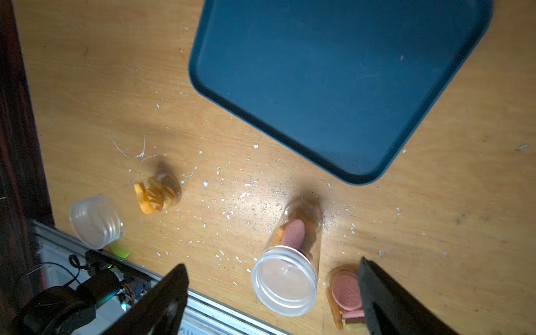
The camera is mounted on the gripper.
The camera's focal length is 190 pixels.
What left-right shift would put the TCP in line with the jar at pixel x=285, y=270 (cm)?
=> right 1.3 cm
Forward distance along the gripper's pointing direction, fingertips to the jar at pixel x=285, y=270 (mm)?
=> approximately 57 mm
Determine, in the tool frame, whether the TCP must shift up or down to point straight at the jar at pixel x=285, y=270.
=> down
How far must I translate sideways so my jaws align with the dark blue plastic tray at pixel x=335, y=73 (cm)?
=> right 7.8 cm
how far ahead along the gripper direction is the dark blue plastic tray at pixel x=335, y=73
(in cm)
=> approximately 19.6 cm
